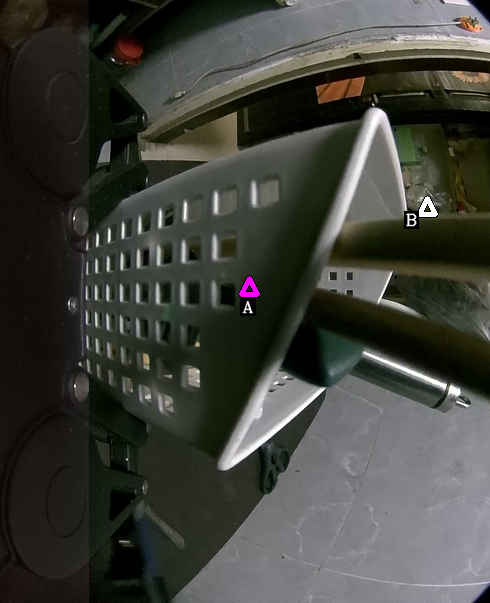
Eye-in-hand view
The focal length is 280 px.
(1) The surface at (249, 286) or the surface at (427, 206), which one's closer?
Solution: surface at (249, 286)
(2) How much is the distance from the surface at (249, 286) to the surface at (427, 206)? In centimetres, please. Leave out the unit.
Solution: 174.6
